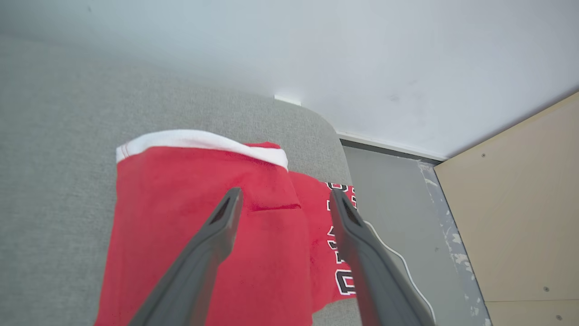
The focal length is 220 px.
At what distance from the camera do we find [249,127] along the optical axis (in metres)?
0.303

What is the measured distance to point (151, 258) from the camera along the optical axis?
15.1 cm

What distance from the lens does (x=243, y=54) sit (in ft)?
1.607

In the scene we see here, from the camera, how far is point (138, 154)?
0.178 m

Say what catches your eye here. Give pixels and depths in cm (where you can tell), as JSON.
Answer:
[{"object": "wall", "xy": [316, 54], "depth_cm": 49.8}, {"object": "pale wooden panel", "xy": [520, 204]}]

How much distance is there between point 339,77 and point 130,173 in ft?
1.721

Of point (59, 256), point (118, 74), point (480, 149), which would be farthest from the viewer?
point (480, 149)

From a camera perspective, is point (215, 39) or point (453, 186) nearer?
point (215, 39)

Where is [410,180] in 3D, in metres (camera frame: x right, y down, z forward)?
(0.573, 0.075, 1.019)

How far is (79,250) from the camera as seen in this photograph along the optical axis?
0.561ft

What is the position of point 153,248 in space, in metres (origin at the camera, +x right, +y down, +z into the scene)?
(-0.094, 0.059, 0.153)

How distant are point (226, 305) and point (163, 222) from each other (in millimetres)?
74

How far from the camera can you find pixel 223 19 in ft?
1.353

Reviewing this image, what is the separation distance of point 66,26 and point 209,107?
1.292 ft

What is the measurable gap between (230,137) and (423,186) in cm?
106.6

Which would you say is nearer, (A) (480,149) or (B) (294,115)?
(B) (294,115)

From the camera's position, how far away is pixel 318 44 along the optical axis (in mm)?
474

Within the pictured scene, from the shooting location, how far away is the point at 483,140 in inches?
36.31
